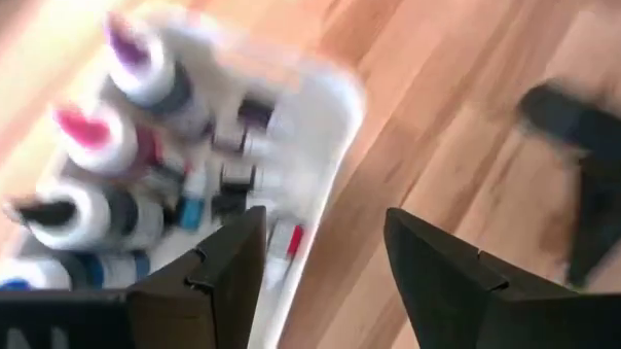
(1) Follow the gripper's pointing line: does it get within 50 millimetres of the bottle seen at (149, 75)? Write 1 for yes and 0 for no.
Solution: 0
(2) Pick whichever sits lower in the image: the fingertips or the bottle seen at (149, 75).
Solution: the fingertips
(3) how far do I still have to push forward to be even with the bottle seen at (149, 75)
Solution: approximately 2.5 inches
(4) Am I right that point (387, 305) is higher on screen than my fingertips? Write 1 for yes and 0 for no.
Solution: 0
